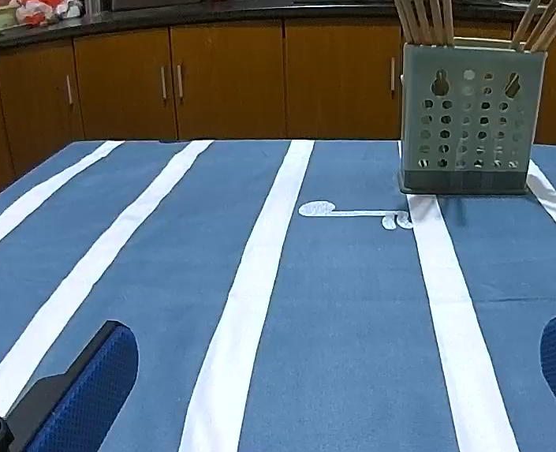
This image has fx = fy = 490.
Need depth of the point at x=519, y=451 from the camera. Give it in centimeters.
19.1 cm.
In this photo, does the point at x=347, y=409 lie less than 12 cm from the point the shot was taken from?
Nope.
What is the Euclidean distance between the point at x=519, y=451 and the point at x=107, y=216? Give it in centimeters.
38.3 cm.
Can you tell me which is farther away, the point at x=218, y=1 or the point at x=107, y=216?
The point at x=218, y=1.
